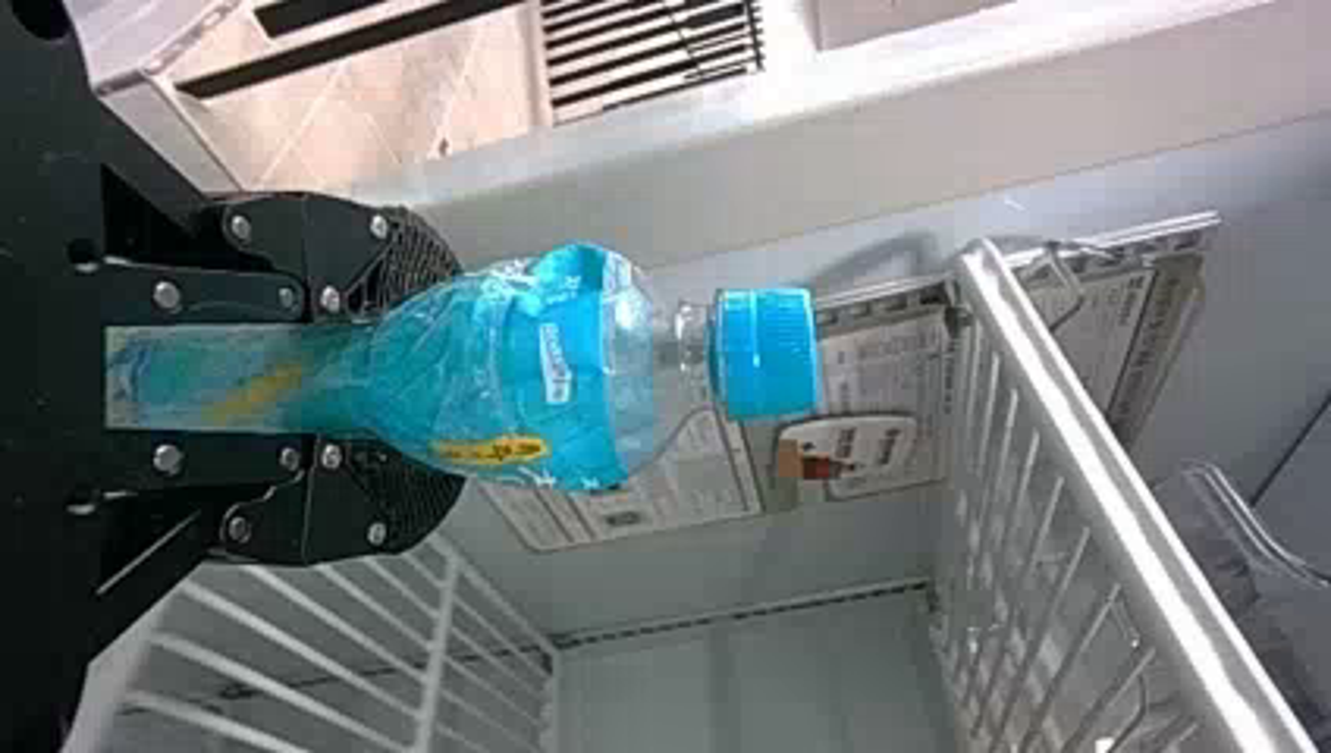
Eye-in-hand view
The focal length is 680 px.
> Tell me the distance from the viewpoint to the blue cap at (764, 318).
Around 115mm.
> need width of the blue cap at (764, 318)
My estimate is 17mm.
